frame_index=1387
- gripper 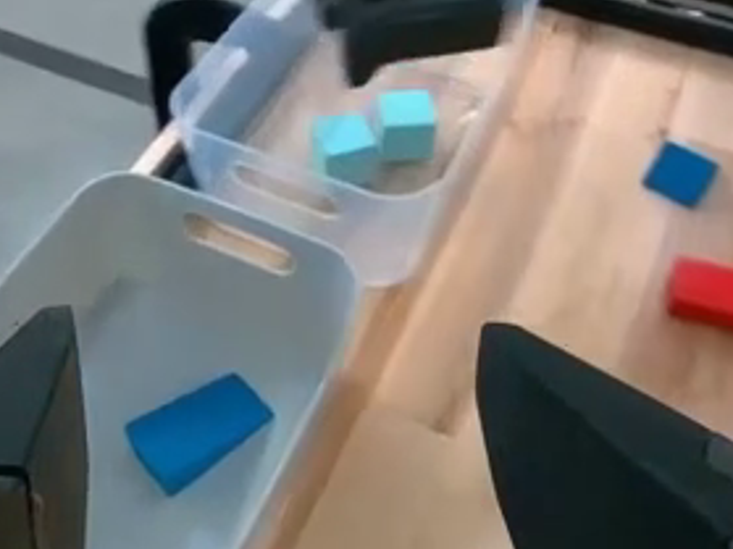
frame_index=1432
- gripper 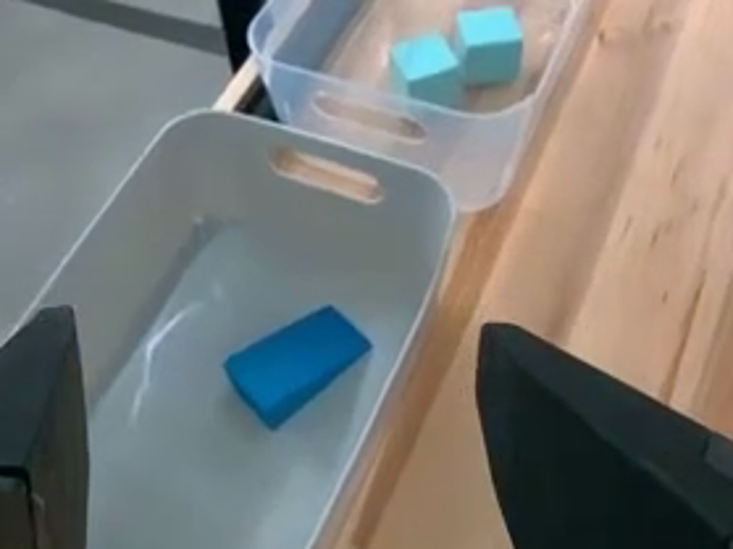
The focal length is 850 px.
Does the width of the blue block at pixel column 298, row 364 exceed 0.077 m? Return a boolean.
false

